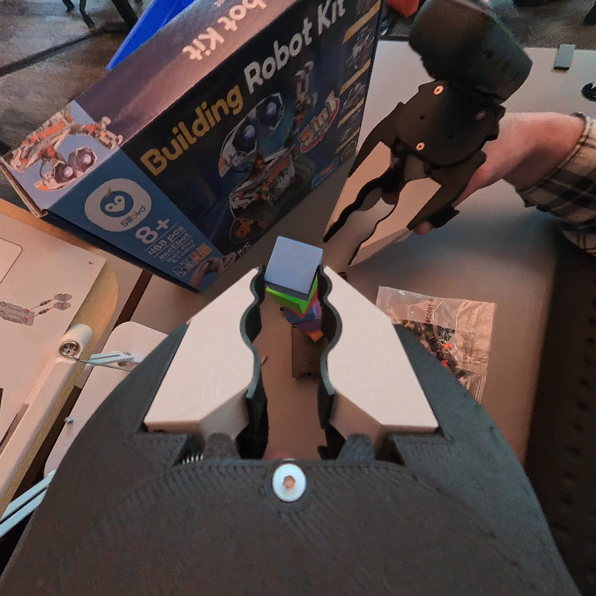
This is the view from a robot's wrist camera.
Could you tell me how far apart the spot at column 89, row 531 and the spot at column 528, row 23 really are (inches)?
about 86.0 inches
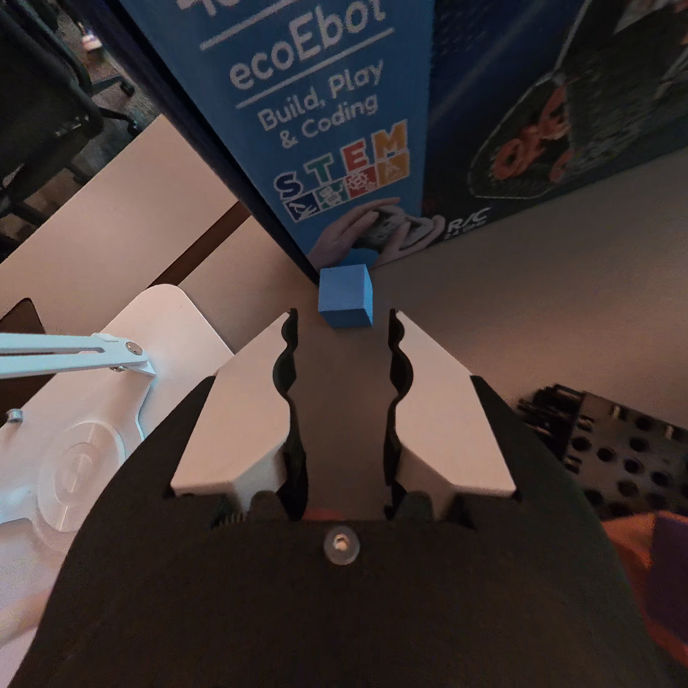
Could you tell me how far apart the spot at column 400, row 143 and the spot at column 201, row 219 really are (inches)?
about 7.3 inches
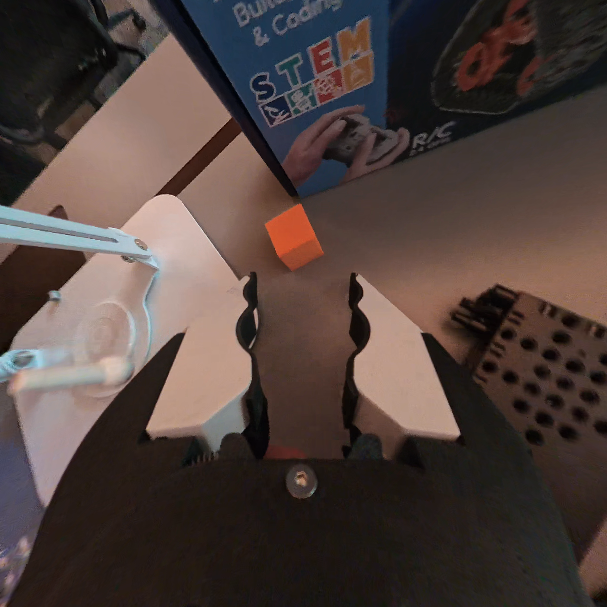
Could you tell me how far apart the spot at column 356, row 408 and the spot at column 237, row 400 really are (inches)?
about 1.3 inches
